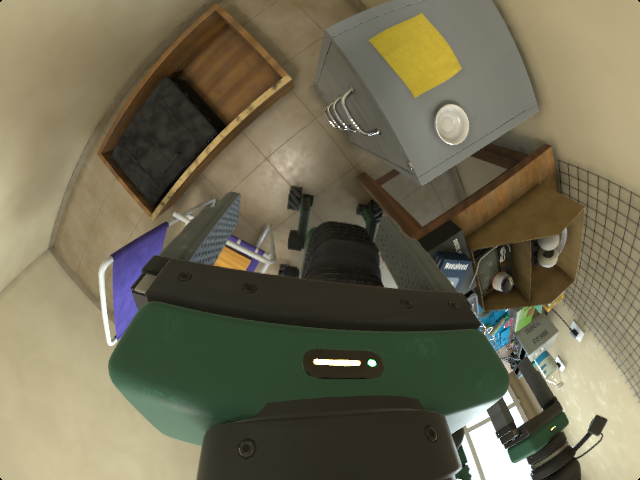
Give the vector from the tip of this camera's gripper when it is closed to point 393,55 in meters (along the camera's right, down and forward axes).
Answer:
(0.140, -0.316, 0.145)

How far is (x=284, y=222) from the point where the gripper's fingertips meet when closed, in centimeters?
110.9

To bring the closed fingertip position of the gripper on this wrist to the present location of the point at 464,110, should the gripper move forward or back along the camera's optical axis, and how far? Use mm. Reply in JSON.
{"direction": "forward", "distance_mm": 194}

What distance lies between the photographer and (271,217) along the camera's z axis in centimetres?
125.8

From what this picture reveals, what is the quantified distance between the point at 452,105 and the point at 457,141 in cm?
7.2

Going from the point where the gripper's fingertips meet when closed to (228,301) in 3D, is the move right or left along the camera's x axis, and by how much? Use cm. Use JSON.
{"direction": "left", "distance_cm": 1.8}

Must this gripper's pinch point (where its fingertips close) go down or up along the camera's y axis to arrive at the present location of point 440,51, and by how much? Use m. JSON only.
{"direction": "up", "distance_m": 0.346}

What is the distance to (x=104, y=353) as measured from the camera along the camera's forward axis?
4.252 feet

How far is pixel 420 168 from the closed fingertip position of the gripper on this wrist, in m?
0.350

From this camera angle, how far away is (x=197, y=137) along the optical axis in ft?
2.785

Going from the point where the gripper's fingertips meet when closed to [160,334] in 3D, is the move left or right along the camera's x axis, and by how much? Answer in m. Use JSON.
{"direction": "left", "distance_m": 0.029}

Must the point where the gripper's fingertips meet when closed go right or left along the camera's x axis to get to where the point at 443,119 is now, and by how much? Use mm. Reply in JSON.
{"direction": "right", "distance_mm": 247}

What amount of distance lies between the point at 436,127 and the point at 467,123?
0.075 m

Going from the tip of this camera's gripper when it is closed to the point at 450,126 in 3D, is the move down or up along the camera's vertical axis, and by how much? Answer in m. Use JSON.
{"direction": "up", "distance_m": 0.207}

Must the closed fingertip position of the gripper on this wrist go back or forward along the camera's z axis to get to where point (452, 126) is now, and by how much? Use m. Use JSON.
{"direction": "forward", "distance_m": 0.204}

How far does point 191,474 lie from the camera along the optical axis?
46.72 inches

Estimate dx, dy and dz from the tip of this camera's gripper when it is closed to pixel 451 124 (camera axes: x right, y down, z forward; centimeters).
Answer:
(26.7, -21.1, 20.2)

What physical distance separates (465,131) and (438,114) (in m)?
0.073

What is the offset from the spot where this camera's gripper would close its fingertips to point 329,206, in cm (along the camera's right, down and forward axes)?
(5.7, -15.8, 106.4)

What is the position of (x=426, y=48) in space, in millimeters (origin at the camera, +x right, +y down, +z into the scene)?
(201, -361, 320)
